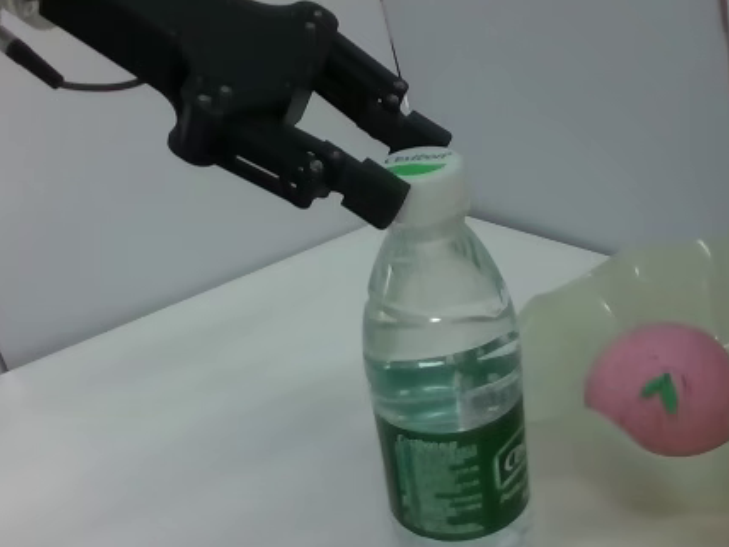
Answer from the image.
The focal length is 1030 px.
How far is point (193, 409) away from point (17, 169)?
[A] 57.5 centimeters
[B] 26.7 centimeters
[B] 26.7 centimeters
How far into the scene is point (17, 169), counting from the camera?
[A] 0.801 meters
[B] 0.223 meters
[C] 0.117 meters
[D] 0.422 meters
[A] 0.801 meters
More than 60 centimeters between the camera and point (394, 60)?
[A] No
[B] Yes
[B] Yes
